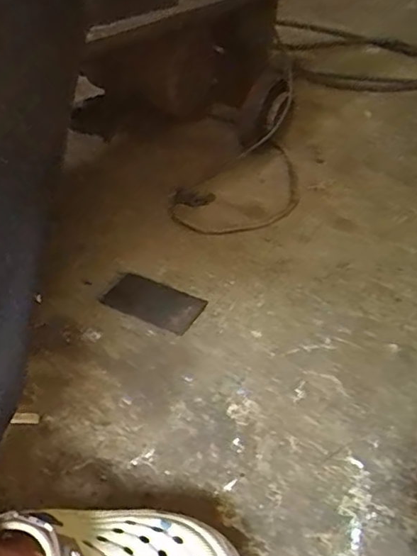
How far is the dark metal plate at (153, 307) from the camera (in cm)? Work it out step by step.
Edges: (111, 286), (196, 320)
Actual size ≈ 10.9 cm
Size in pixels = √((196 - 111)² + (320 - 286)²) = 92 px
Focal length ≈ 560 px
Distance from the camera = focal length × actual size / size in pixels = 560 × 10.9 / 92 = 66.3 cm
